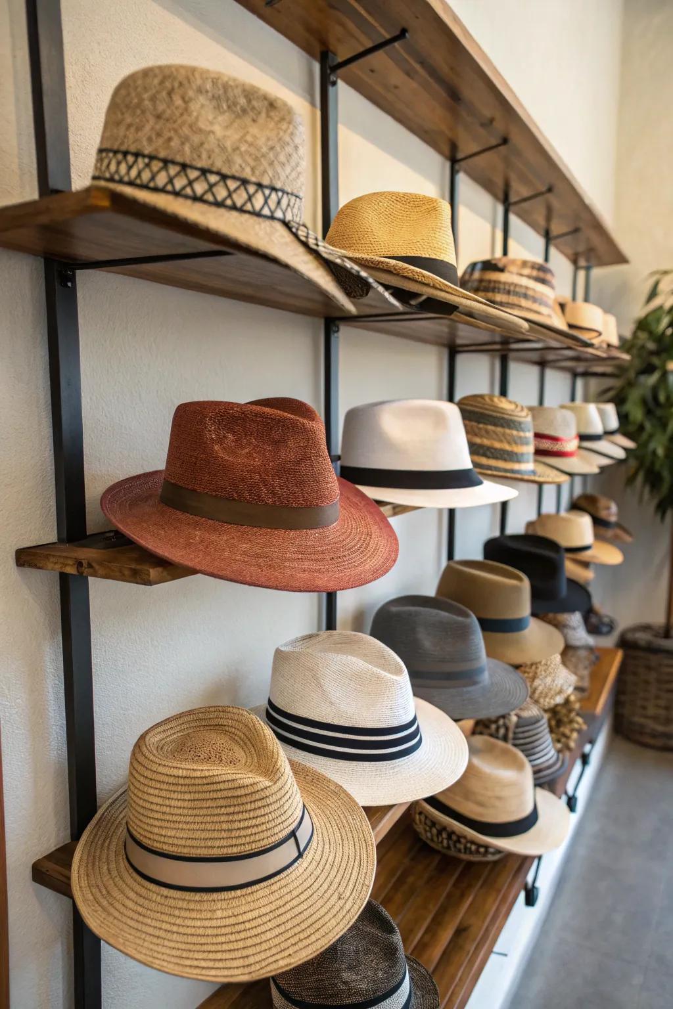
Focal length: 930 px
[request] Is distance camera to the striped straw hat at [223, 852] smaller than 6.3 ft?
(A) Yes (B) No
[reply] A
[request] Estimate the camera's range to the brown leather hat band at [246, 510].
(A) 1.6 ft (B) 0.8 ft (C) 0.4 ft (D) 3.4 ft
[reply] D
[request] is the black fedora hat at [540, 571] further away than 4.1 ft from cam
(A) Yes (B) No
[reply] A
